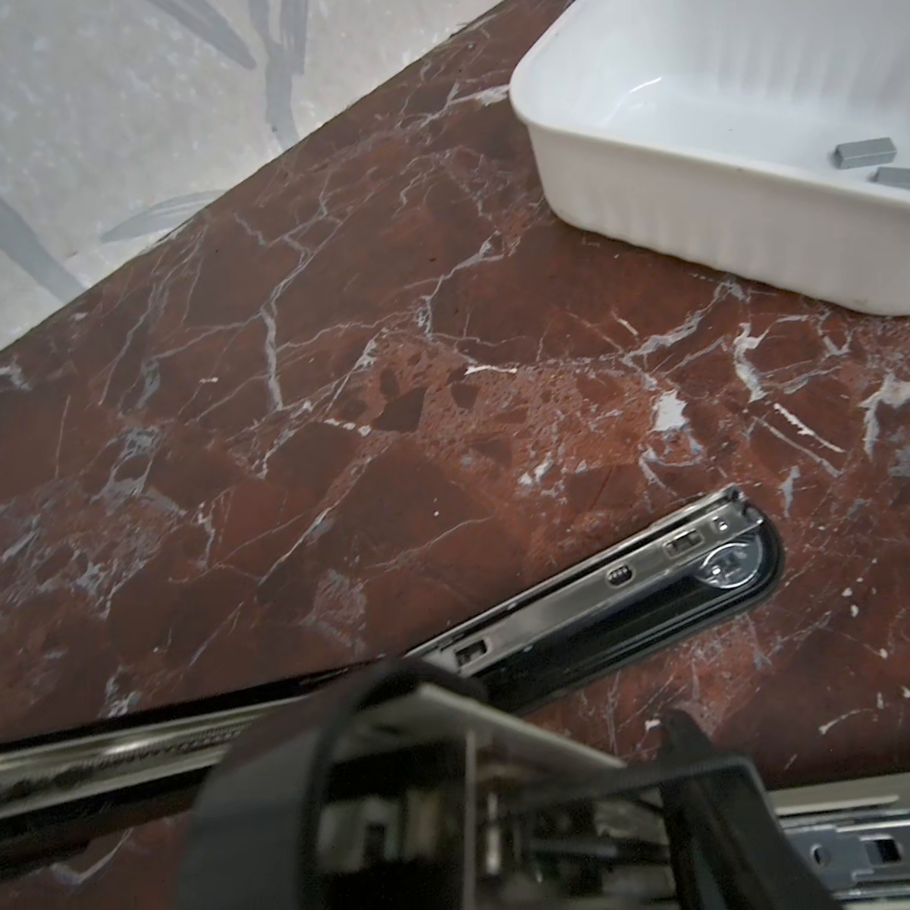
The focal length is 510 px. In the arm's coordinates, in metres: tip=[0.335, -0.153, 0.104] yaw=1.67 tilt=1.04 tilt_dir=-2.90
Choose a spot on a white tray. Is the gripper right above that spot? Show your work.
White tray: pixel (687, 108)
Where the gripper would land: (511, 748)
Offset right in the picture ≈ 0.097 m
Offset up in the picture ≈ 0.342 m
Picture right, in the arm's axes = (cos(yaw), sin(yaw)) = (cos(1.67), sin(1.67)) = (-0.099, 0.995)
Picture up, in the arm's axes = (-sin(yaw), cos(yaw)) = (-0.995, -0.099)
Move = offset right × picture right + offset up × picture up = 0.097 × (-0.099, 0.995) + 0.342 × (-0.995, -0.099) = (-0.350, 0.063) m
New position = tip + move = (0.335, -0.153) + (-0.350, 0.063) = (-0.015, -0.090) m
Distance to move = √((-0.350)² + 0.063²) = 0.356 m
Lined up (within 0.02 m)? 0.356 ≥ 0.02, so no
